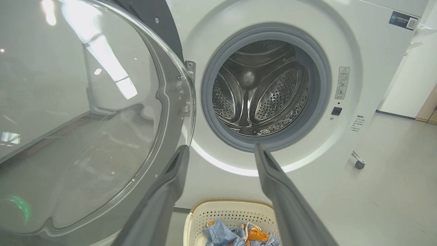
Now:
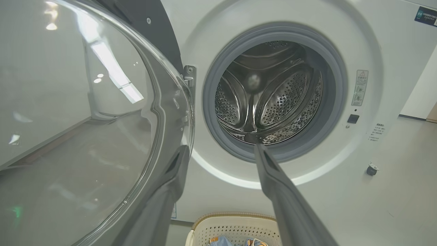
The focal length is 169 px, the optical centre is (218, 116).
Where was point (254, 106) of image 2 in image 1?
[248, 101]
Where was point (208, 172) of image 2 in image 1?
[206, 159]
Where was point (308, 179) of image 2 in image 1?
[297, 166]
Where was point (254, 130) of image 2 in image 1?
[249, 124]
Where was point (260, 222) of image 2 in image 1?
[253, 207]
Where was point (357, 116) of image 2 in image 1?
[340, 108]
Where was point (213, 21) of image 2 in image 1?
[212, 21]
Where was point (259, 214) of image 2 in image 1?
[252, 200]
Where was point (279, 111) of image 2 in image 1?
[272, 107]
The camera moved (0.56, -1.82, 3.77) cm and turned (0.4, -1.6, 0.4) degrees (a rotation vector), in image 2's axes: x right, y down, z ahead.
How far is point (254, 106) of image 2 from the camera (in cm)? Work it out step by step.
In image 1: (248, 101)
Lens distortion: small
Without the rotation = (248, 101) rotated by (-0.4, 1.6, -0.4) degrees = (253, 102)
Shift in y = 102 − 106 = -4 px, too small to triangulate
Depth ≈ 67.6 cm
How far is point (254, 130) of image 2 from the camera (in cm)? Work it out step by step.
In image 1: (249, 124)
Lens distortion: small
Without the rotation = (249, 124) rotated by (-0.4, 1.6, -0.4) degrees = (254, 125)
Shift in y = 125 − 130 = -5 px, too small to triangulate
Depth ≈ 71.4 cm
